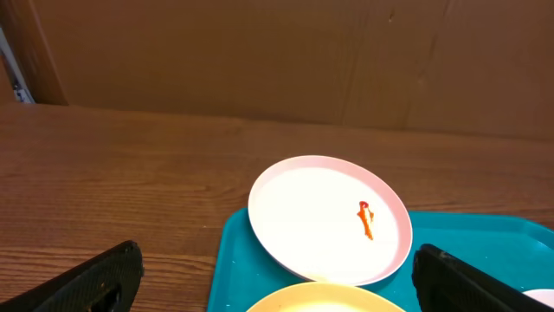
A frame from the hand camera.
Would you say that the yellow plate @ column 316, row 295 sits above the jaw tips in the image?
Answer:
No.
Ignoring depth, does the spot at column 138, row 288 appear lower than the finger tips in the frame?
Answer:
Yes.
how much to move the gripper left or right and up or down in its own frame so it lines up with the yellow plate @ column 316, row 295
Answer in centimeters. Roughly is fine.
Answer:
Move 3 cm to the right and 15 cm down.
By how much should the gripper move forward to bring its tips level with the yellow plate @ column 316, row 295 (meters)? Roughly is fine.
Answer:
Approximately 0.10 m.
